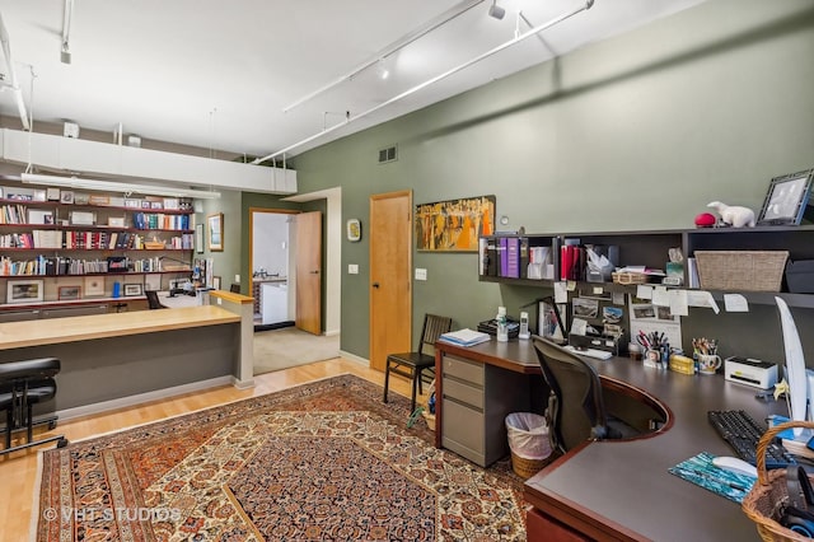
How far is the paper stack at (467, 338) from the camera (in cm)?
282.8
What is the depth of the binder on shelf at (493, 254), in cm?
309.6
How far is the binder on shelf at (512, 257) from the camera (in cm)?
295.3
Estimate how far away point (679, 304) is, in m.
2.19
